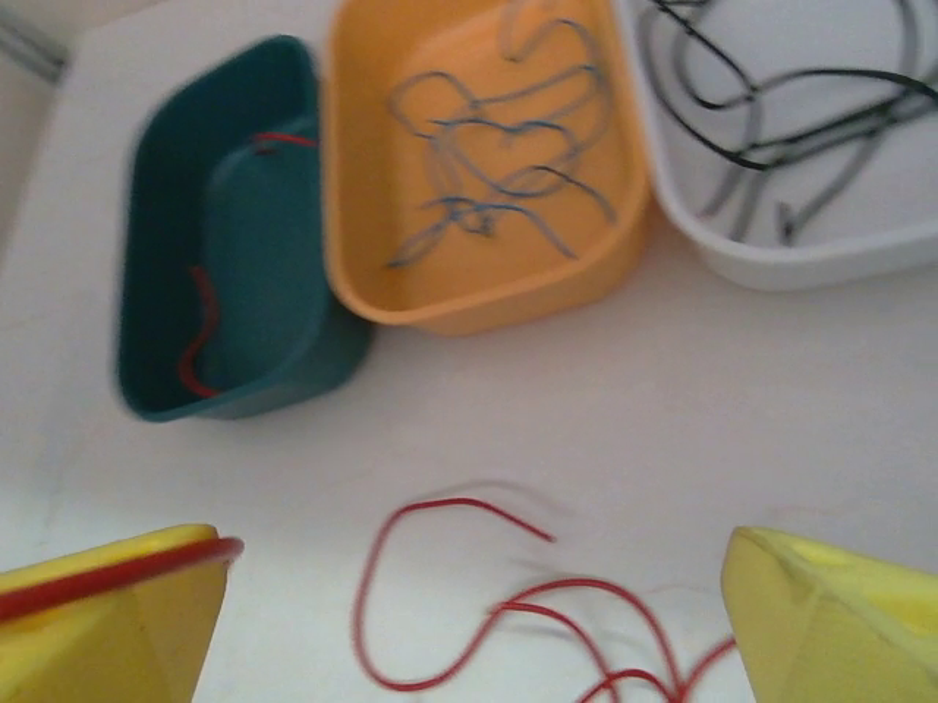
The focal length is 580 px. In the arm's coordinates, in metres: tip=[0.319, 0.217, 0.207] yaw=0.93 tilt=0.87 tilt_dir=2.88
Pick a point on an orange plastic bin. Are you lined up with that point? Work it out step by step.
Orange plastic bin: pixel (484, 300)
Spot straight below the gripper: (644, 549)
Error right in the picture ≈ -0.051 m
Error up in the picture ≈ 0.105 m
Picture right, in the arm's axes = (cos(yaw), sin(yaw)) = (cos(0.93), sin(0.93)) = (0.598, 0.802)
Picture up, in the arm's axes = (-sin(yaw), cos(yaw)) = (-0.802, 0.598)
Move = error right · picture right + error up · picture up = -0.051 · (0.598, 0.802) + 0.105 · (-0.802, 0.598) = (-0.115, 0.022) m
New position = tip + move = (0.319, 0.217) + (-0.115, 0.022) = (0.204, 0.239) m
Distance to move = √((-0.115)² + 0.022²) = 0.117 m
Lined up (within 0.02 m)? 0.117 ≥ 0.02, so no
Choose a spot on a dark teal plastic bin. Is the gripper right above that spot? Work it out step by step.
Dark teal plastic bin: pixel (236, 396)
Spot straight below the gripper: (644, 549)
Error right in the picture ≈ -0.194 m
Error up in the picture ≈ 0.076 m
Picture right, in the arm's axes = (cos(yaw), sin(yaw)) = (cos(0.93), sin(0.93)) = (0.598, 0.802)
Picture up, in the arm's axes = (-sin(yaw), cos(yaw)) = (-0.802, 0.598)
Move = error right · picture right + error up · picture up = -0.194 · (0.598, 0.802) + 0.076 · (-0.802, 0.598) = (-0.177, -0.110) m
New position = tip + move = (0.319, 0.217) + (-0.177, -0.110) = (0.142, 0.107) m
Distance to move = √((-0.177)² + (-0.110)²) = 0.208 m
Lined up (within 0.02 m)? 0.208 ≥ 0.02, so no
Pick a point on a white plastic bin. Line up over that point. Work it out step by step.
White plastic bin: pixel (792, 257)
Spot straight below the gripper: (644, 549)
Error right in the picture ≈ 0.071 m
Error up in the picture ≈ 0.100 m
Picture right, in the arm's axes = (cos(yaw), sin(yaw)) = (cos(0.93), sin(0.93)) = (0.598, 0.802)
Picture up, in the arm's axes = (-sin(yaw), cos(yaw)) = (-0.802, 0.598)
Move = error right · picture right + error up · picture up = 0.071 · (0.598, 0.802) + 0.100 · (-0.802, 0.598) = (-0.038, 0.117) m
New position = tip + move = (0.319, 0.217) + (-0.038, 0.117) = (0.281, 0.334) m
Distance to move = √((-0.038)² + 0.117²) = 0.123 m
Lined up to begin with (within 0.02 m)? 0.123 ≥ 0.02, so no
